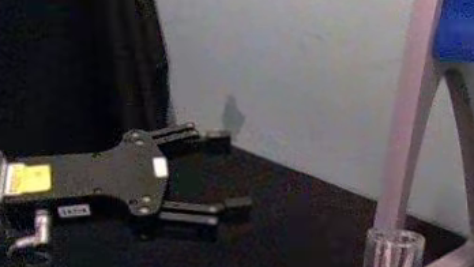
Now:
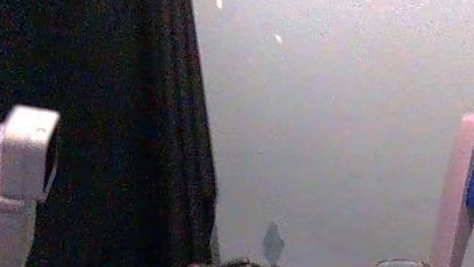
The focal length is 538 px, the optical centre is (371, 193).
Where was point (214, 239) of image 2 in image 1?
[170, 112]
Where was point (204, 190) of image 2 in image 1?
[153, 57]
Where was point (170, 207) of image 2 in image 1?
[118, 79]
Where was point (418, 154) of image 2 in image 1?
[382, 6]
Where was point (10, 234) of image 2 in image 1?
out of view
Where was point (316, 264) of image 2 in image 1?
[278, 134]
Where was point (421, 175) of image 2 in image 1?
[385, 30]
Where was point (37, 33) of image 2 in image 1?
out of view
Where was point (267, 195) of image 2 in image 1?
[221, 61]
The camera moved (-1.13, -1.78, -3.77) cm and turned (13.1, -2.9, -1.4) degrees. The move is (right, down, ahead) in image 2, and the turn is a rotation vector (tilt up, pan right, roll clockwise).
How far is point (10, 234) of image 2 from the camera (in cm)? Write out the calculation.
Same point in image 1: out of view, so can't triangulate
Depth by eye ≈ 31.7 cm
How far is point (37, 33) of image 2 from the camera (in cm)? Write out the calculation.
Same point in image 1: out of view, so can't triangulate
Depth by eye ≈ 84.9 cm
